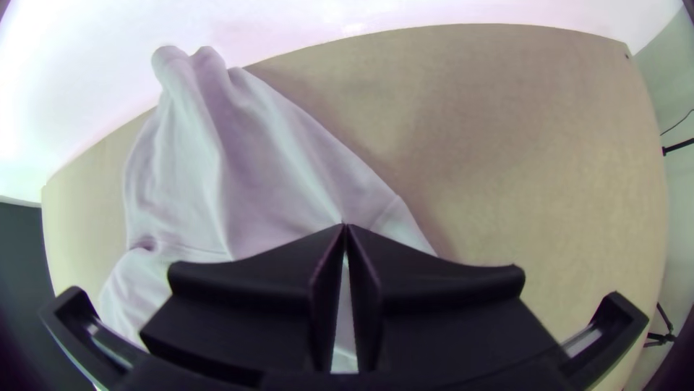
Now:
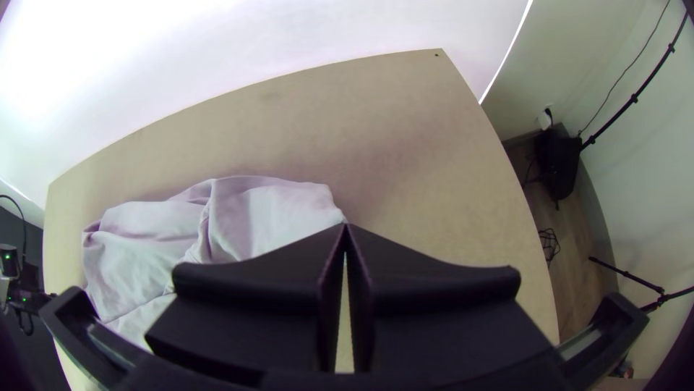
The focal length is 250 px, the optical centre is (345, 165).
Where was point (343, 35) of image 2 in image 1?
out of view
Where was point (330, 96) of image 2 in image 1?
[516, 118]
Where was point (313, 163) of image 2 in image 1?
hidden
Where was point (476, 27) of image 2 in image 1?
[640, 18]
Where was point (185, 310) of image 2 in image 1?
on the gripper
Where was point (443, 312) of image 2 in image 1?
on the gripper
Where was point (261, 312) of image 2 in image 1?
on the gripper
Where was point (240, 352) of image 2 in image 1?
on the gripper
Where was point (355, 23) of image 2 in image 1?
out of view
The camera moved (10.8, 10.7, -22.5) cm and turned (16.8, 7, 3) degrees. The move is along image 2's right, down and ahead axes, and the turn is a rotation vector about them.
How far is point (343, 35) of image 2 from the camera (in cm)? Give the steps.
In image 1: out of view, so can't triangulate
Depth by eye ≈ 38.1 cm
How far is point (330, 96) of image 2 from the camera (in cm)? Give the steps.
In image 1: (516, 118)
Lens distortion: too large to triangulate
Depth by eye ≈ 36.0 cm
